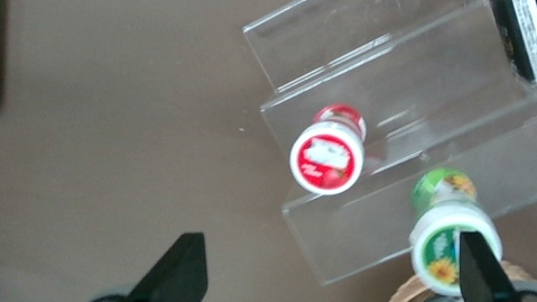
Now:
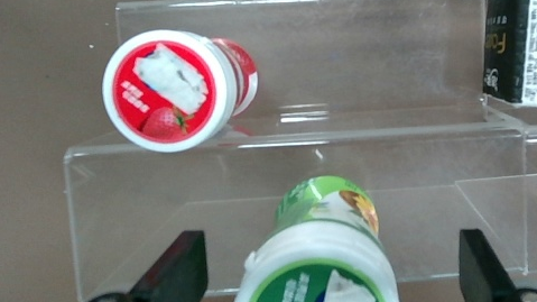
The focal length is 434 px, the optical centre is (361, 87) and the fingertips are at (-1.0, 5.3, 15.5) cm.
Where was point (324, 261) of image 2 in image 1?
[449, 224]
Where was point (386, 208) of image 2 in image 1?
[475, 173]
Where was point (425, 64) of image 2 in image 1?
[467, 67]
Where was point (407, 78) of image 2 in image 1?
[458, 80]
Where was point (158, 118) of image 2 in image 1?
[329, 176]
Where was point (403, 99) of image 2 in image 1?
[461, 95]
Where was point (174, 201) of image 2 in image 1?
[351, 215]
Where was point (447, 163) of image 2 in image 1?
[502, 134]
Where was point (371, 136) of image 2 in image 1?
[448, 137]
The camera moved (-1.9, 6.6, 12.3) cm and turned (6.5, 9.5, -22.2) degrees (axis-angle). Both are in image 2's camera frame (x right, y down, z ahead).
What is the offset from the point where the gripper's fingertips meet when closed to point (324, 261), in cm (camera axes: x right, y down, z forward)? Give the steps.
Match in image 1: (449, 224)
Lens distortion: small
Corrected for the turn = (449, 224) rotated by (-6.5, -9.5, 22.2) degrees = (310, 288)
Shift in y = 288 - 261 = 27 px
Pixels from centre = 288 - 87 = 201 px
Depth = (focal length × move down - pixels from centre × move ahead) / shift = (434 × 6.6 - 201 × 12.3) / 27 = (2864.4 - 2472.3) / 27 = 392.1 / 27 = 14.5 cm
Right of the camera = (x - centre x) × depth / focal length = (324 - 361) × 14.5 / 434 = -1.2 cm
Down from the camera = (y - centre y) × depth / focal length = (261 - 87) × 14.5 / 434 = 5.8 cm
From the fingertips = (right, down, depth) - fingertips = (-1.2, 5.8, 14.5) - (-1.0, 5.3, 15.5) = (-0.2, 0.5, -1.0) cm
If I closed now, would that point be between the fingertips? yes
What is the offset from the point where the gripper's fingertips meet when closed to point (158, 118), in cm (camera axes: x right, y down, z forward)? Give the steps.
Match in image 1: (329, 176)
Lens distortion: small
Corrected for the turn = (329, 176) rotated by (-6.5, -9.5, 22.2) degrees = (211, 197)
Shift in y = 197 - 118 = 79 px
Pixels from centre = 197 - 87 = 110 px
Depth = (focal length × move down - pixels from centre × move ahead) / shift = (434 × 6.6 - 110 × 12.3) / 79 = (2864.4 - 1353) / 79 = 1511.4 / 79 = 19.1 cm
Right of the camera = (x - centre x) × depth / focal length = (158 - 361) × 19.1 / 434 = -8.9 cm
Down from the camera = (y - centre y) × depth / focal length = (118 - 87) × 19.1 / 434 = 1.4 cm
From the fingertips = (right, down, depth) - fingertips = (-8.9, 1.4, 19.1) - (-1.0, 5.3, 15.5) = (-7.9, -3.9, 3.6) cm
If I closed now, would that point be between the fingertips? no
